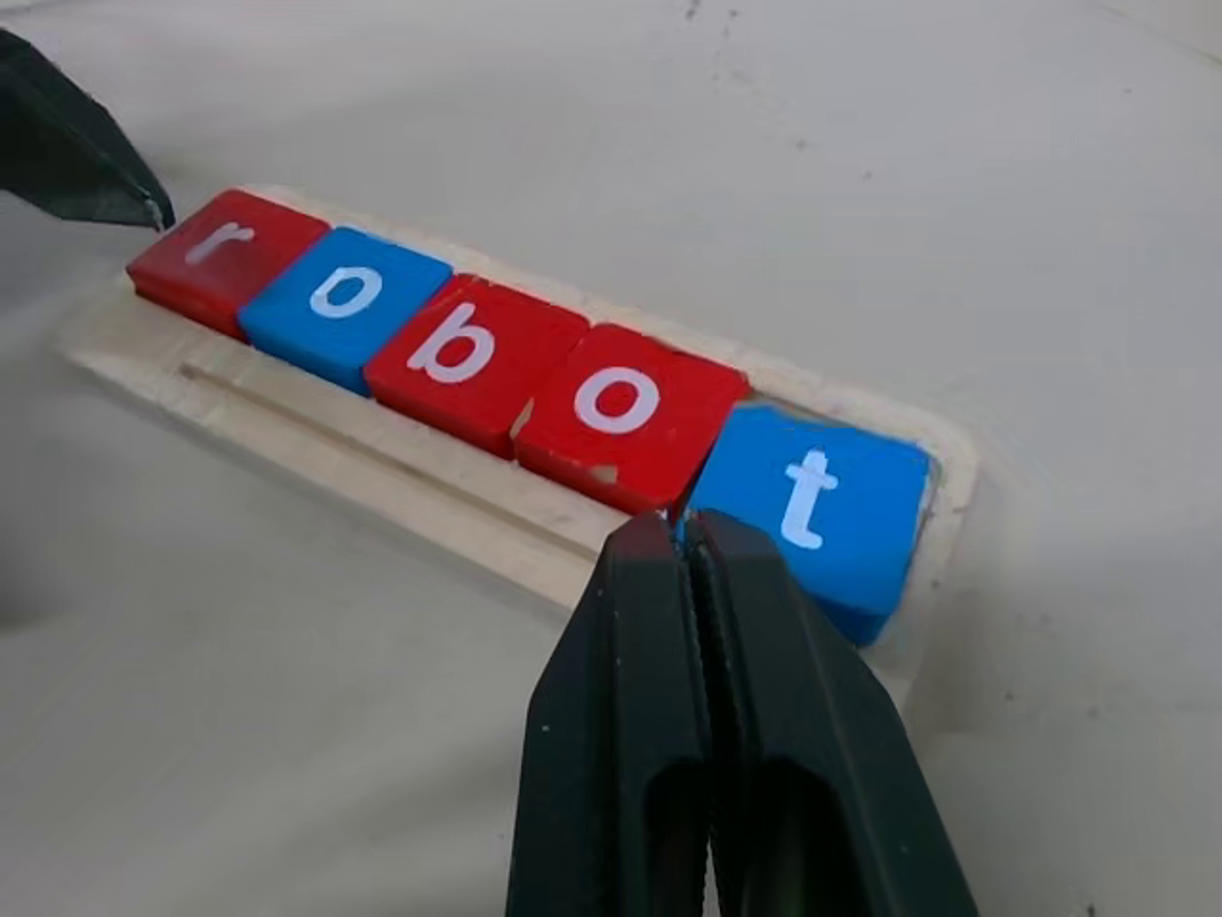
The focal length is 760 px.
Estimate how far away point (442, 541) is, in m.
0.123
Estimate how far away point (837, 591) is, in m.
0.103
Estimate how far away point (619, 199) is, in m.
0.172
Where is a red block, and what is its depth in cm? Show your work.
Pixel: (625, 421)
Opposite edges: (548, 381), (705, 452)
Size in the image = sqrt((705 - 548)**2 + (452 - 381)**2) = 172 px
Actual size ~ 3.0 cm
Distance from the camera = focal length * actual size / size in the image = 760 * 3.0 / 172 = 13.3 cm
